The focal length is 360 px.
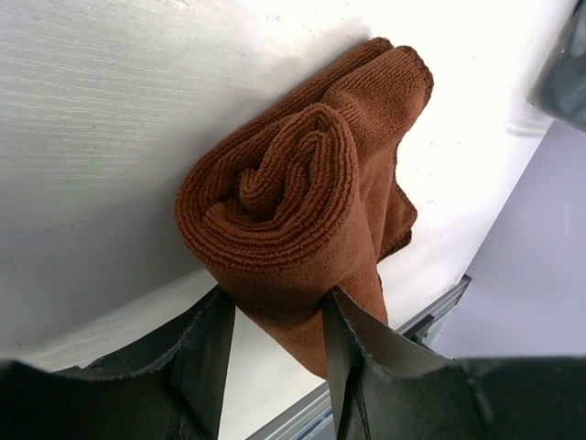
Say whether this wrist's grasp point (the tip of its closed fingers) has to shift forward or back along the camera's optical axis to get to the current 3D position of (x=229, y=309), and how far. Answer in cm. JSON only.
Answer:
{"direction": "back", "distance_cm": 1.9}

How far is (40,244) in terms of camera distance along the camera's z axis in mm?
102

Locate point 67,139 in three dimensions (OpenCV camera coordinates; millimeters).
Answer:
(-62, -22, 94)

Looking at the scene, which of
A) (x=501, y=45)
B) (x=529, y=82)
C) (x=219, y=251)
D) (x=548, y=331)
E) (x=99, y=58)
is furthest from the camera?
(x=548, y=331)

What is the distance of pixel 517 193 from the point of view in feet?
2.234

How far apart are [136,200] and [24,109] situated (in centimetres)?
4.0

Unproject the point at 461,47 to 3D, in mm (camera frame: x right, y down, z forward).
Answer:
(106, -114, 229)

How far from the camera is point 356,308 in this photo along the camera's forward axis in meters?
0.106

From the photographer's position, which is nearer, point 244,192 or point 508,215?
point 244,192

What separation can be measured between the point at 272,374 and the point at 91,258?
0.193 meters

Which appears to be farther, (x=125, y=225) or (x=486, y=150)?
(x=486, y=150)

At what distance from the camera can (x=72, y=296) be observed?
11.8 centimetres

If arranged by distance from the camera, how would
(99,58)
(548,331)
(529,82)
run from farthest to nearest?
(548,331), (529,82), (99,58)

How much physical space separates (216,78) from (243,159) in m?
0.028

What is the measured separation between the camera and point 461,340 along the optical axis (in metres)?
0.801

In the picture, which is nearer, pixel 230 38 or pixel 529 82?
pixel 230 38

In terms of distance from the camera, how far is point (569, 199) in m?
0.629

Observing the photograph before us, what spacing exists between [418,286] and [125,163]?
1.433 ft

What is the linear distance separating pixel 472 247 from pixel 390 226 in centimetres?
46.5

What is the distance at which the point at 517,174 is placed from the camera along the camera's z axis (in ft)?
1.933

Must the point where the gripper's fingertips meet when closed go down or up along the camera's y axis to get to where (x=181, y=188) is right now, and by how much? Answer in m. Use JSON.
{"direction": "up", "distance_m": 0.036}

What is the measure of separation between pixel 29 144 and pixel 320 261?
84 mm

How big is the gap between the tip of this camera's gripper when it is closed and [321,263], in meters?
0.041

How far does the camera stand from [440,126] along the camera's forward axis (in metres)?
0.267

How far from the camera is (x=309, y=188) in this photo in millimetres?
112

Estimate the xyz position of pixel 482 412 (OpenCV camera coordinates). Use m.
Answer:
(0.016, 0.017, 0.031)

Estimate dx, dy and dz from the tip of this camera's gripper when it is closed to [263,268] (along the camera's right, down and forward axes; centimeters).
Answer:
(-0.3, -1.1, -4.0)
